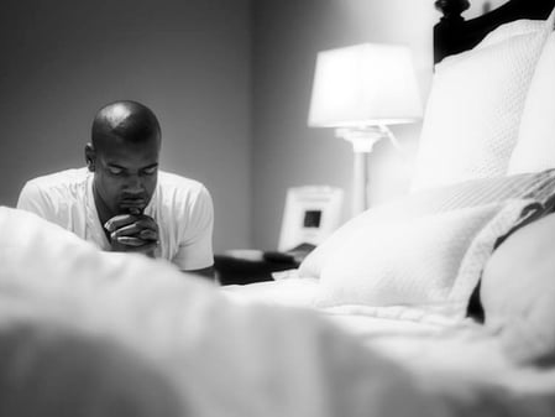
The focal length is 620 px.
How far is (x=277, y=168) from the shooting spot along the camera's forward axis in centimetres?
290

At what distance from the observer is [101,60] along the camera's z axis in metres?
2.59

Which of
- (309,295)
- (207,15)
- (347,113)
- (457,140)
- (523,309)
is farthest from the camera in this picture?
(207,15)

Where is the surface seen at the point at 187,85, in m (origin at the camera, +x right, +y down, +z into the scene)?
(-0.41, -0.56, 2.84)

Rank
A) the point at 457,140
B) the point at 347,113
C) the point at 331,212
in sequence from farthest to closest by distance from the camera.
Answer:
1. the point at 331,212
2. the point at 347,113
3. the point at 457,140

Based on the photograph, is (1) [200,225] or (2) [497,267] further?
(1) [200,225]

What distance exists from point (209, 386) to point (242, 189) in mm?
2655

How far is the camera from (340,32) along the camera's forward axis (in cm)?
254

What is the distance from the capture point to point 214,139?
2.93m

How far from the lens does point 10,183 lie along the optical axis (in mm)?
2385

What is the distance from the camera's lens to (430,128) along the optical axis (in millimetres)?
1474

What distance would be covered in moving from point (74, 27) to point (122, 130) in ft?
3.59

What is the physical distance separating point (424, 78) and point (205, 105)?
1128 mm

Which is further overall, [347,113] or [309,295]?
[347,113]

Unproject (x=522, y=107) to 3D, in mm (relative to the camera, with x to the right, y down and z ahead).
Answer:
(525, -218, 1308)

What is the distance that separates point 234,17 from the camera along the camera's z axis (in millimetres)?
2976

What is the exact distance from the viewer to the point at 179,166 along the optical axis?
9.21ft

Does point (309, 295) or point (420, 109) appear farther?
point (420, 109)

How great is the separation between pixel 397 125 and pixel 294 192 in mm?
494

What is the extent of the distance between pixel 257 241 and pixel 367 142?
1118 mm

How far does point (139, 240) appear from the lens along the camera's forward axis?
5.20 ft

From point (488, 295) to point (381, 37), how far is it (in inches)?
70.6

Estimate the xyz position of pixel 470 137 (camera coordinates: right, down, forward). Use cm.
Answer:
(42, -15, 132)
